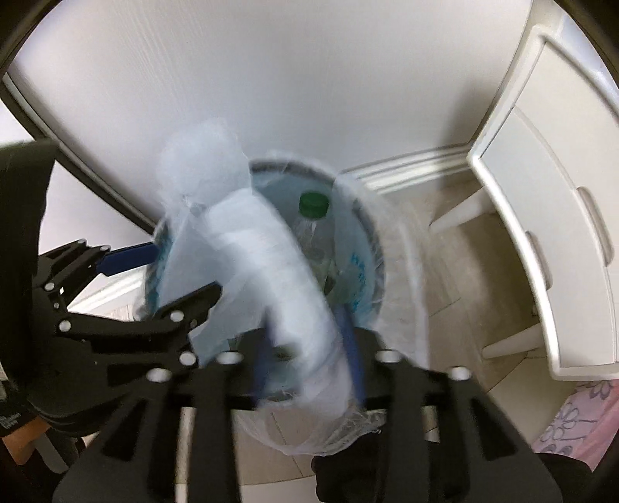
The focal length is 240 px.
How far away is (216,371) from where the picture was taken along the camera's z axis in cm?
7.0

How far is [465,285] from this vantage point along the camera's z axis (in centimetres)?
55.2

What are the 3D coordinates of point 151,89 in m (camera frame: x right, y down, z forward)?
(-0.179, -0.197, 0.178)

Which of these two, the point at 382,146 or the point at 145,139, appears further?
the point at 382,146

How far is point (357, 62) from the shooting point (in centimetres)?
24.3

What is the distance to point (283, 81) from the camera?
0.249m

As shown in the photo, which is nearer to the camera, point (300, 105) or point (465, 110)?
point (300, 105)

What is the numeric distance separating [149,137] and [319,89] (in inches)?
9.79

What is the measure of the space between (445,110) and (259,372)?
56.9 cm

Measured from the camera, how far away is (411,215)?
2.055 ft

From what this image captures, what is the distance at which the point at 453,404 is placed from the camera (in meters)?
0.051

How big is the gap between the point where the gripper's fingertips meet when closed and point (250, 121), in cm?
30.0

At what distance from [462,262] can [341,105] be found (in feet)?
1.717

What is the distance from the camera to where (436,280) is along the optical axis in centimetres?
57.3

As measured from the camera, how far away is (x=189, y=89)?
0.206 m

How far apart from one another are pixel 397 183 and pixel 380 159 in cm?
9.8

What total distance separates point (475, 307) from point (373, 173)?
46.3 centimetres

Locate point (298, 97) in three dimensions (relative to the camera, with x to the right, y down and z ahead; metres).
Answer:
(-0.011, -0.229, 0.283)

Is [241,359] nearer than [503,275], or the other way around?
[241,359]

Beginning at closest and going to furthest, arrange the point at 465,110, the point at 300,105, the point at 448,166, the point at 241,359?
the point at 241,359, the point at 300,105, the point at 465,110, the point at 448,166

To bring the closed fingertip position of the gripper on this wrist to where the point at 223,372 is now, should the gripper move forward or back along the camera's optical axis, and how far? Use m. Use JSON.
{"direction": "back", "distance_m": 0.060}

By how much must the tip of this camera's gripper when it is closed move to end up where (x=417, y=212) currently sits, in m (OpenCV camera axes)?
(0.319, -0.171, 0.496)

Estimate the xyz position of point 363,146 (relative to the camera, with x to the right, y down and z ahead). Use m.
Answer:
(0.115, -0.227, 0.432)

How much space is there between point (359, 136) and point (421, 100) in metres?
0.152

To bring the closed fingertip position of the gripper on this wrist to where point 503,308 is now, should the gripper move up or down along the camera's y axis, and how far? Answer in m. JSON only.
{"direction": "down", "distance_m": 0.108}

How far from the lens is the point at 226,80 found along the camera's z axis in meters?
0.217

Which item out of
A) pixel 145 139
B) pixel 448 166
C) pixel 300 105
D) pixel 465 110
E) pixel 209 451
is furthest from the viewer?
pixel 448 166
